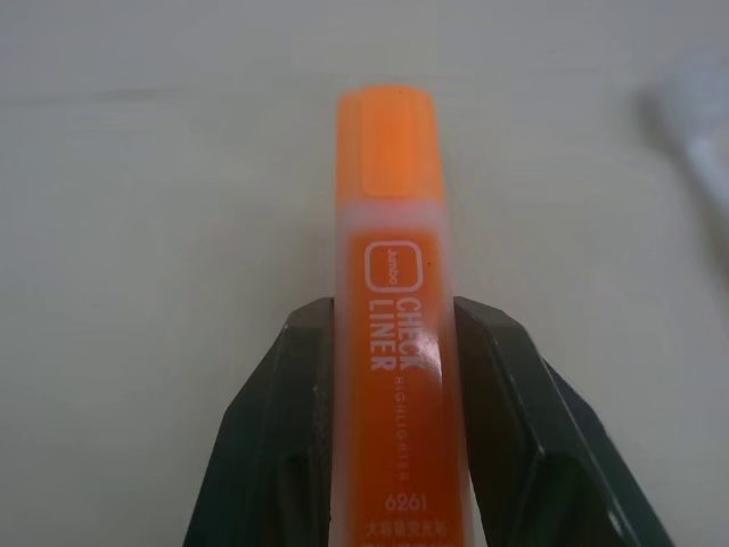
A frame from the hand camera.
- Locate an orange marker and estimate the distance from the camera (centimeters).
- [393, 262], 9 centimetres
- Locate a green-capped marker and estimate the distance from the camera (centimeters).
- Not in the image.
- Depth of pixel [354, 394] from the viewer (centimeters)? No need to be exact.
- 8 centimetres.
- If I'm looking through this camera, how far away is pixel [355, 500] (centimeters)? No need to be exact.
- 7 centimetres.
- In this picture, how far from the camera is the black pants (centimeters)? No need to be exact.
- Not in frame.
